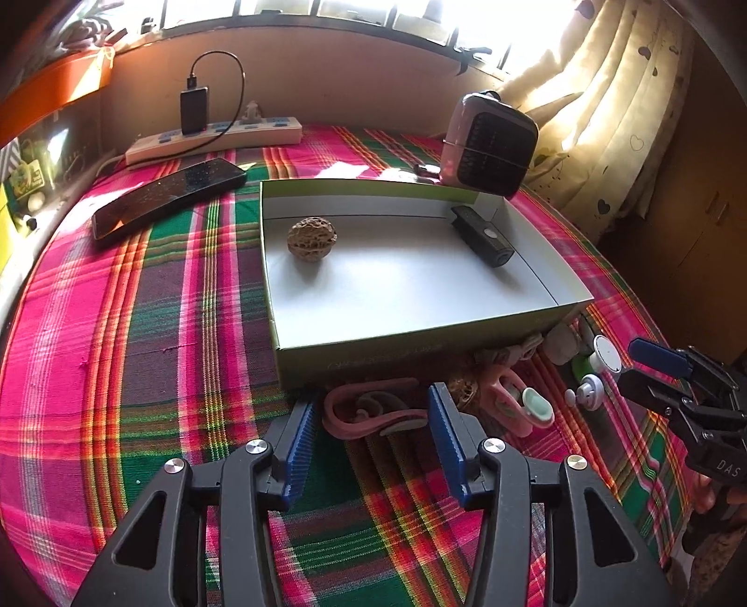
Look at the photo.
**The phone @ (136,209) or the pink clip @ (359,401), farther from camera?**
The phone

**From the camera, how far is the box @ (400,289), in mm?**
187 mm

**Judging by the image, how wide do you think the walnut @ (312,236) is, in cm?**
3.0 cm

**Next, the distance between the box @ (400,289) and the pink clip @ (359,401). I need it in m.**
0.088 m

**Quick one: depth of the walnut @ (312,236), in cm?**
16.8 cm

